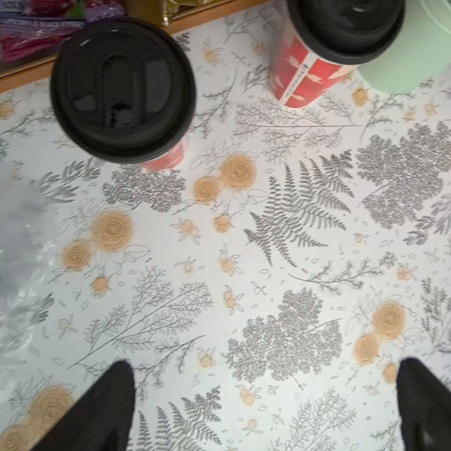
To grasp the black-lidded cup near (122, 74), the gripper must open about 3.4 inches.
The black-lidded cup near (122, 74) lies at roughly 8.3 inches from the camera.
